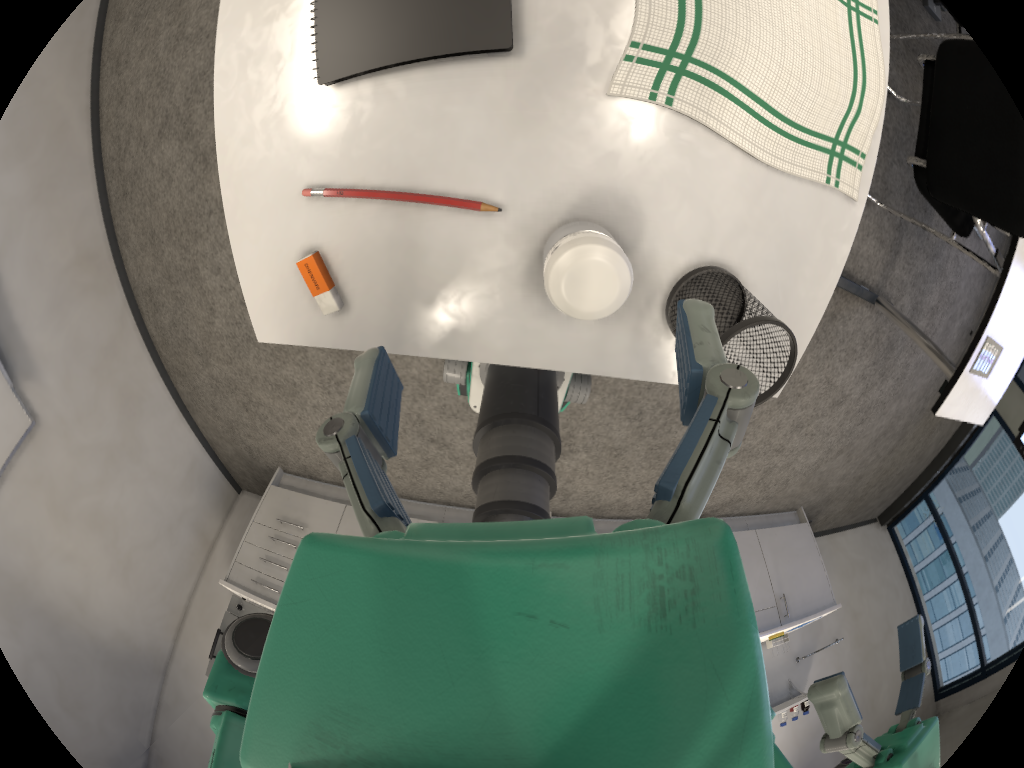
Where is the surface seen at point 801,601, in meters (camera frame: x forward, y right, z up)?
(1.368, 1.876, -1.409)

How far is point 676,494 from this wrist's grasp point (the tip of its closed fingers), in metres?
0.078

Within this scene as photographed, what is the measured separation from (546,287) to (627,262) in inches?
2.27

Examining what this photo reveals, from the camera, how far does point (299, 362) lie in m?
1.344

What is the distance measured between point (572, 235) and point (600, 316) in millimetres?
60

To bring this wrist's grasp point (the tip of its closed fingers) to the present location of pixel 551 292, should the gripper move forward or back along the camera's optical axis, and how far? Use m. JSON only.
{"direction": "forward", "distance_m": 0.100}

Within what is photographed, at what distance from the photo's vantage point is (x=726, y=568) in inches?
1.30

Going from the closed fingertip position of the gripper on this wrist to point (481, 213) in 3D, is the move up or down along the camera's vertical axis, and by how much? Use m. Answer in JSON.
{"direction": "up", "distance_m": 0.121}

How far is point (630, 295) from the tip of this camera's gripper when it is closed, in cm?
19.6

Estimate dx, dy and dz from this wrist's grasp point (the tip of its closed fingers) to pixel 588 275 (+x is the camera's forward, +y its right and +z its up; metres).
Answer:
(0.087, 0.043, 0.058)

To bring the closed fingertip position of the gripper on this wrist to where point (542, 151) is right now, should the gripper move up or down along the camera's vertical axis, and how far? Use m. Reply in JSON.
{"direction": "up", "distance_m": 0.158}

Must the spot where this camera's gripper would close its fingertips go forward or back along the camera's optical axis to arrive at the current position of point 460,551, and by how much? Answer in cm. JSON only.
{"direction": "back", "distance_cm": 8.2}

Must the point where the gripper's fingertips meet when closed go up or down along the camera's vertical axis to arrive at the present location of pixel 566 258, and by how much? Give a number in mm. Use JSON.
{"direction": "up", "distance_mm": 68}

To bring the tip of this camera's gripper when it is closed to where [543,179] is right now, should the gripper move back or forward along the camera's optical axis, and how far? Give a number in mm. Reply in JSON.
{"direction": "forward", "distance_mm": 101}

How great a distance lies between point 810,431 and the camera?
142.5cm

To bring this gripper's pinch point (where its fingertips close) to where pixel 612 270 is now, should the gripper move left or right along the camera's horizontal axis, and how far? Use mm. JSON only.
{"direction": "right", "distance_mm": 59}

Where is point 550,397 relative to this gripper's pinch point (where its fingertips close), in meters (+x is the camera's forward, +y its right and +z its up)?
(0.531, 0.067, -0.038)

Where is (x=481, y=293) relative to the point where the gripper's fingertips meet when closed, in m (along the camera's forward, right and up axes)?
(0.167, -0.032, 0.066)

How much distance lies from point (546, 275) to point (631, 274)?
0.058 meters

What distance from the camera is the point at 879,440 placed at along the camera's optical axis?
1.460 m
